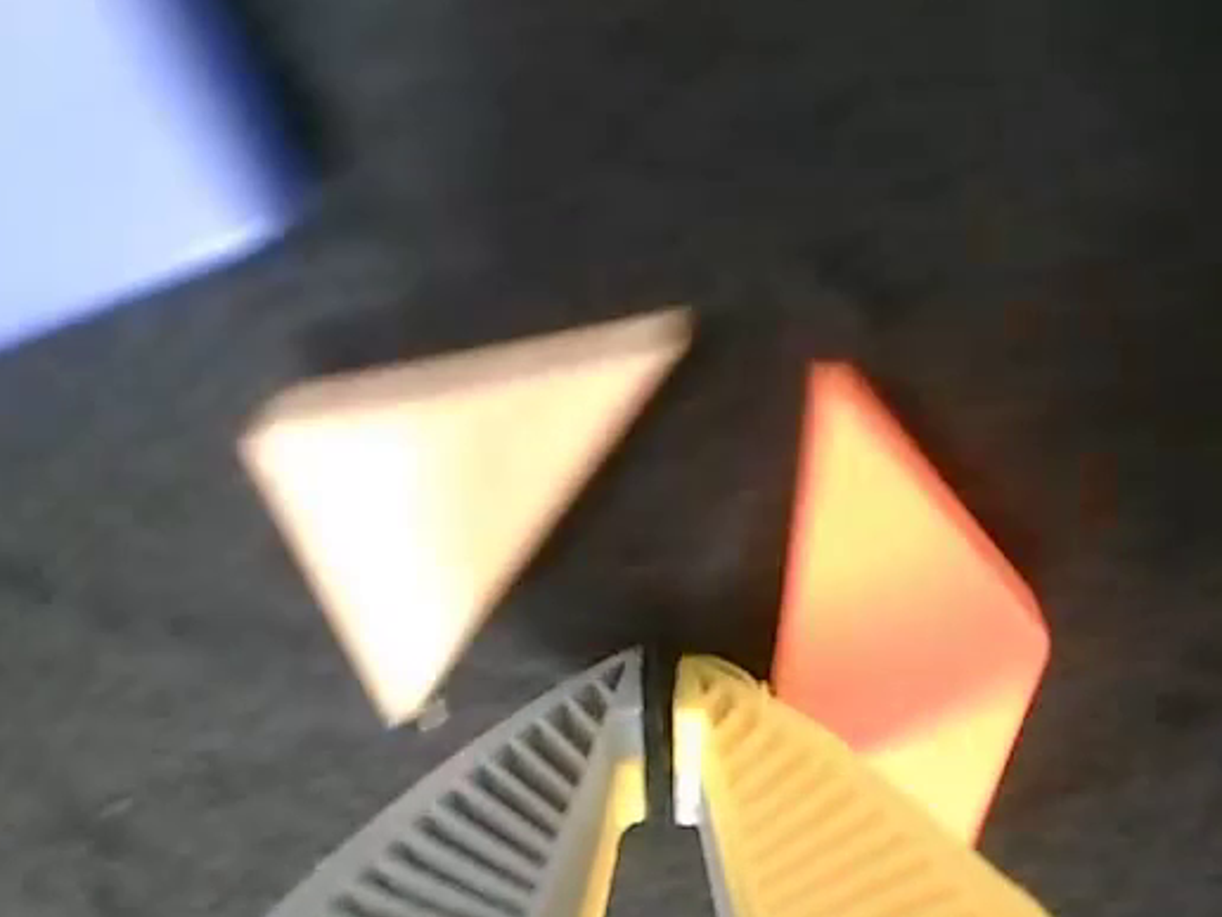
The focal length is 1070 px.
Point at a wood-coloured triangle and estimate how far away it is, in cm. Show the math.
Position in the image: (444, 482)
Edge pixels: (339, 375), (550, 528)
Size in pixels = sqrt((550 - 339)**2 + (528 - 375)**2) = 261 px
Physical size ~ 2.6 cm
Distance = focal length * physical size / size in pixels = 1070 * 2.6 / 261 = 10.7 cm
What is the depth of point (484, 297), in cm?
10.1
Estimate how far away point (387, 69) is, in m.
0.09
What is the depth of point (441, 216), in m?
0.10
